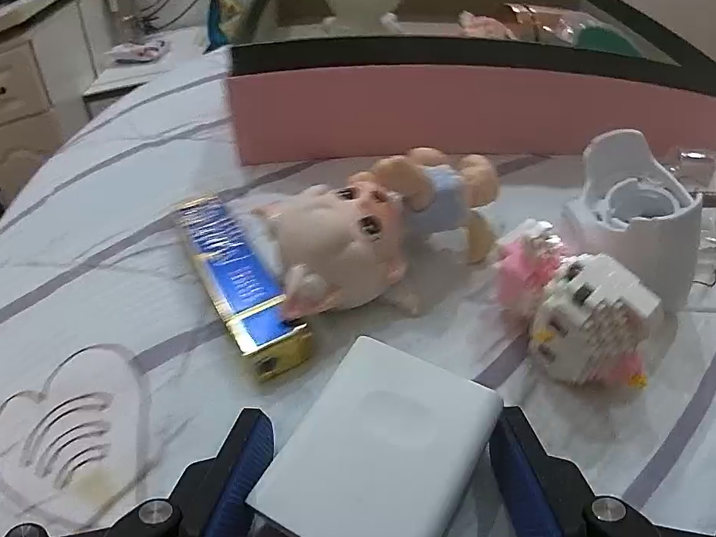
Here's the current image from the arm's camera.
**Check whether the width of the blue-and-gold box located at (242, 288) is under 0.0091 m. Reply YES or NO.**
NO

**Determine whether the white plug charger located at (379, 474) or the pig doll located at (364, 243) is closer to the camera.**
The white plug charger

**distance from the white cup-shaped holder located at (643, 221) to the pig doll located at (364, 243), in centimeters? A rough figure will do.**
Around 8 cm

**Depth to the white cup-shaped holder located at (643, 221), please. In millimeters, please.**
Around 122 mm

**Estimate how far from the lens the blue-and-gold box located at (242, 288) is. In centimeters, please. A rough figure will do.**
Around 14 cm

